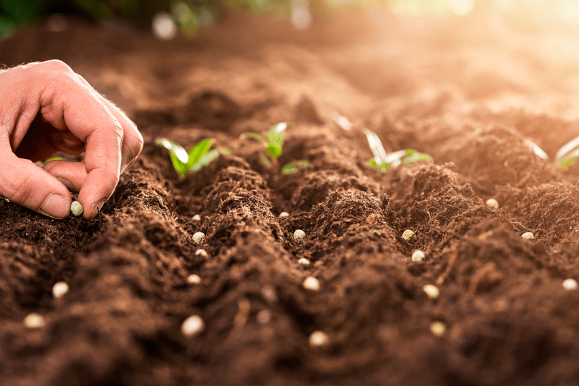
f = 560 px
A ruler laid along the green sprout at pixel [191, 156] would read about 54 mm.
In camera coordinates, the green sprout at pixel [191, 156] has a depth of 404 mm.
